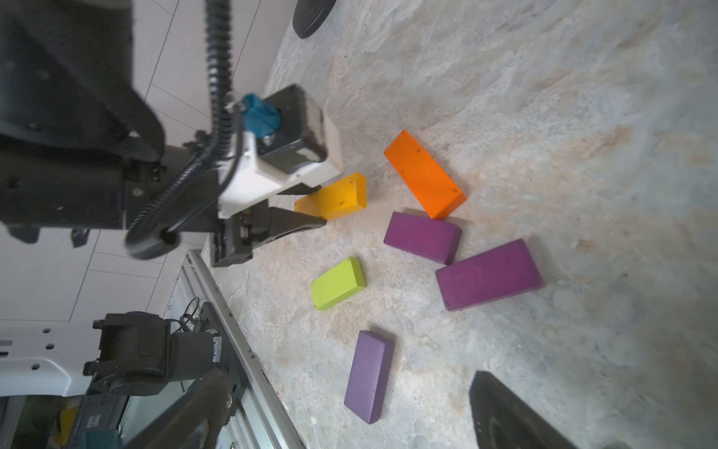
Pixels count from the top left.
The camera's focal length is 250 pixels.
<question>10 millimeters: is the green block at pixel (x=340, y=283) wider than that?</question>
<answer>Yes.</answer>
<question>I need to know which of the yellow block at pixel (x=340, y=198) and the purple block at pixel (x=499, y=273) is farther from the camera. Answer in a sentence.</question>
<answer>When the yellow block at pixel (x=340, y=198) and the purple block at pixel (x=499, y=273) are compared by camera distance, the farther is the yellow block.</answer>
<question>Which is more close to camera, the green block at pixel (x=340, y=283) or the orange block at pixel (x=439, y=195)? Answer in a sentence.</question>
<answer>Weighing the green block at pixel (x=340, y=283) against the orange block at pixel (x=439, y=195) for camera distance, the nearer is the orange block.</answer>
